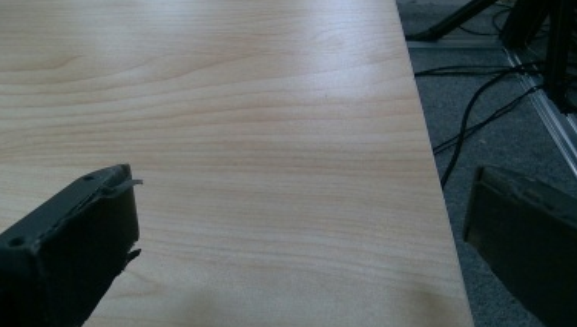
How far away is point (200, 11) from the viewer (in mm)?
227

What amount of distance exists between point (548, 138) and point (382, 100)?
3.475ft

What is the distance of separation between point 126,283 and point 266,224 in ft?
0.17

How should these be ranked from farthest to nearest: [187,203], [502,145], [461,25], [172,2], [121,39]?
[461,25], [502,145], [172,2], [121,39], [187,203]

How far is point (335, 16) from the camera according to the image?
216 mm

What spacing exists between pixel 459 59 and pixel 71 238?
1.38 meters

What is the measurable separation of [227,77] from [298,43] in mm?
49

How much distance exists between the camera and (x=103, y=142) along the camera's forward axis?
0.506ft

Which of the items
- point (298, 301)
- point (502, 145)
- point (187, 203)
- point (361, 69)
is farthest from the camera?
point (502, 145)

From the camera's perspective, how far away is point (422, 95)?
3.610 feet

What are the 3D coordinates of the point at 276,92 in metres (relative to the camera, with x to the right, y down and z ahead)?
(-0.006, -0.036, 0.171)

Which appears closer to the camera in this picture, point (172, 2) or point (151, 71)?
point (151, 71)

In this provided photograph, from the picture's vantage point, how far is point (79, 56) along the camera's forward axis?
0.20 metres

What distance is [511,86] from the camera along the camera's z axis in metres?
1.11

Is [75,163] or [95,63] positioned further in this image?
[95,63]

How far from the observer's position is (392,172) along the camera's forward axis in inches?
5.45

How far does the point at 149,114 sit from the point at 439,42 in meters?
1.36

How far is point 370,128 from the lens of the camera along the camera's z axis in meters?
0.15

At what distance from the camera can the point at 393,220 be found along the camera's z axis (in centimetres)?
12.5

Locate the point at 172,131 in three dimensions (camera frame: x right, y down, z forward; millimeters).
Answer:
(-56, -15, 157)

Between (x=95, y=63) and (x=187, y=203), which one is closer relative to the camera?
(x=187, y=203)

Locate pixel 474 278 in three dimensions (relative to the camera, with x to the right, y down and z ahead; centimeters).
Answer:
(38.8, 24.0, 71.7)

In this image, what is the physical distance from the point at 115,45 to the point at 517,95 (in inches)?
48.17
